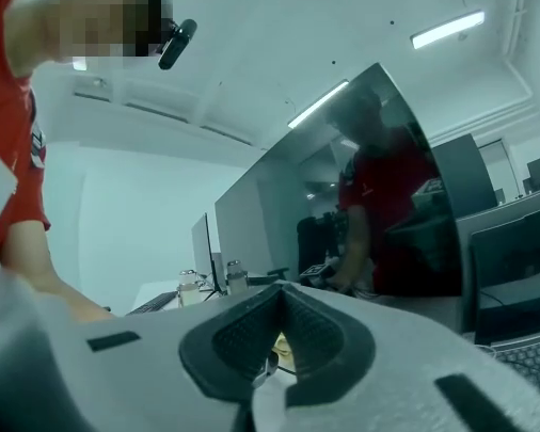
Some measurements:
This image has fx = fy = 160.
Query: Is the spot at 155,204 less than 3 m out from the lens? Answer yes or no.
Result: yes
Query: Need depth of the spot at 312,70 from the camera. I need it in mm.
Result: 1960 mm
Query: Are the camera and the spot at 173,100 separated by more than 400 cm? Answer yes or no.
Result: no
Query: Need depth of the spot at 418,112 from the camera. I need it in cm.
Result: 185.3 cm
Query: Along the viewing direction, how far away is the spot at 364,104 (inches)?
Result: 5.6 in
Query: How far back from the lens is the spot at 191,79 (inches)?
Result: 76.7 in
